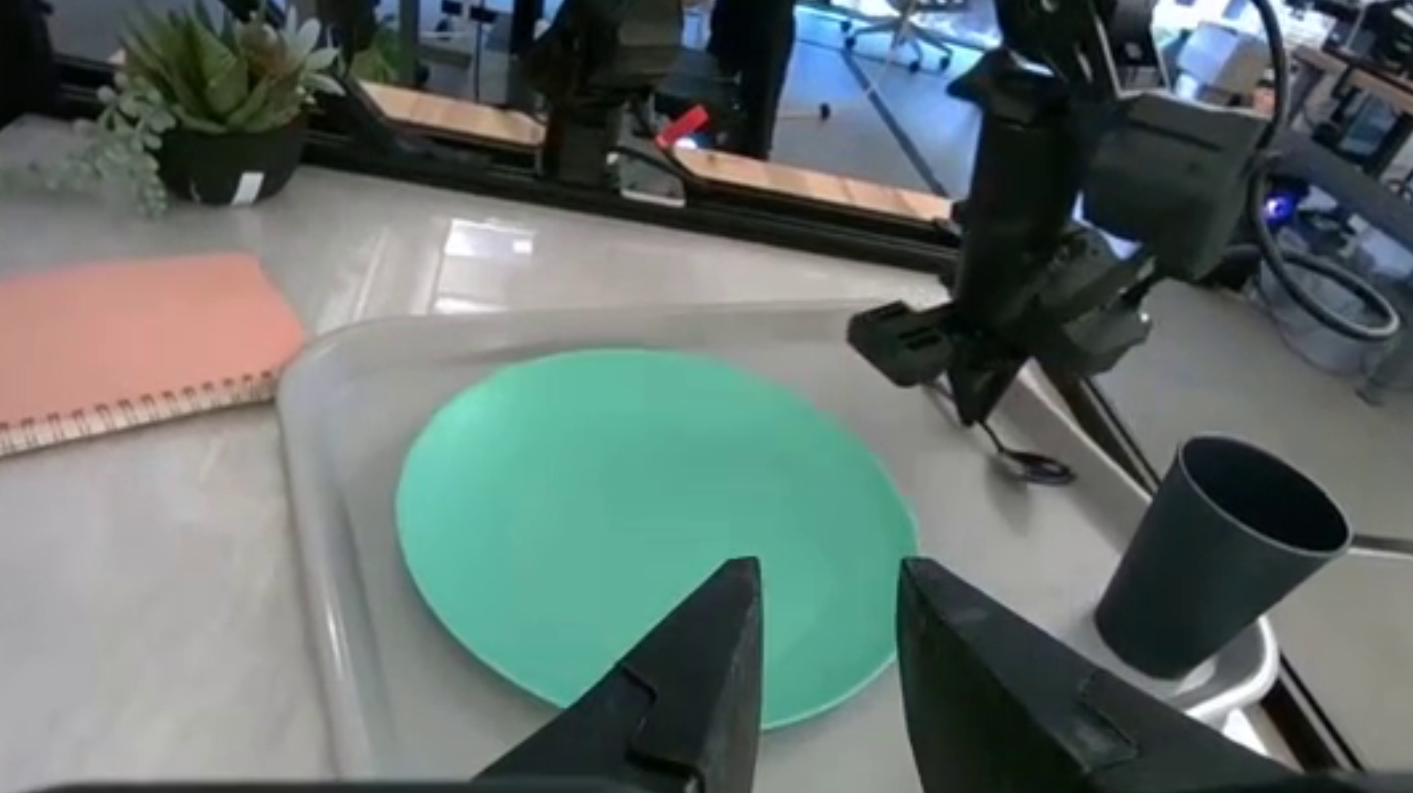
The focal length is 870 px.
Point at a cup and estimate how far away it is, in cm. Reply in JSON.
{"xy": [1241, 530], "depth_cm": 36.3}
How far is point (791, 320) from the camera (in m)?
0.592
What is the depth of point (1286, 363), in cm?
295.2
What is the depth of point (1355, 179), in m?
3.099
